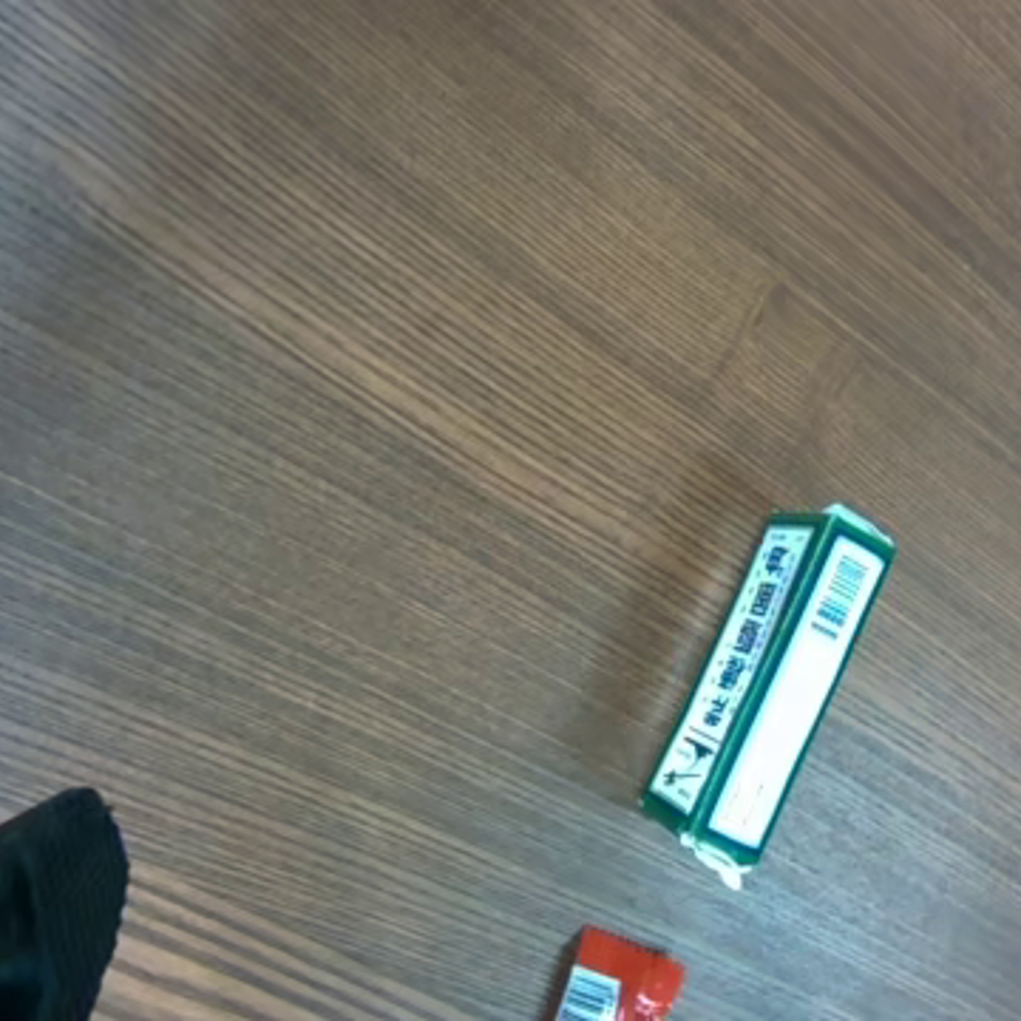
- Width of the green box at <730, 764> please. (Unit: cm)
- 3.5 cm, roughly.
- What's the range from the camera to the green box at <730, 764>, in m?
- The depth is 0.237 m.
